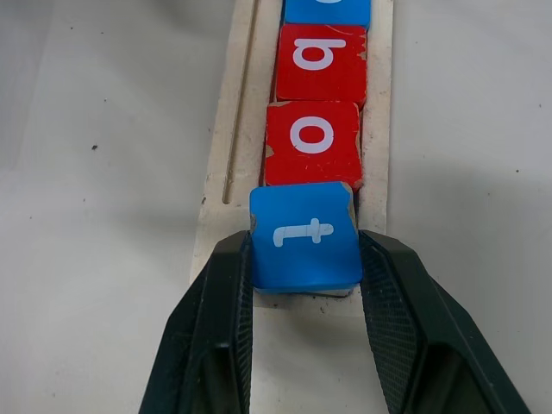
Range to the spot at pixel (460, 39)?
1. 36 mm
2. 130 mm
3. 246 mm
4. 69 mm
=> 2. 130 mm
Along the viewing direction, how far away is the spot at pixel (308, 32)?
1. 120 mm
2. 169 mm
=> 1. 120 mm
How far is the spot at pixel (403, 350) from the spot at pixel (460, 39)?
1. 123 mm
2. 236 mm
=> 1. 123 mm
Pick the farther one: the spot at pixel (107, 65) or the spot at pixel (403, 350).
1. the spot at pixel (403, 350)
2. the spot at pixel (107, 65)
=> 2. the spot at pixel (107, 65)
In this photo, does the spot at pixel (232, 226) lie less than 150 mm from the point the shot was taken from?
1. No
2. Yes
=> 2. Yes
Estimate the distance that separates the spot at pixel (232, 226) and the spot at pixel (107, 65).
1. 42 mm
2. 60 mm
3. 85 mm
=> 3. 85 mm
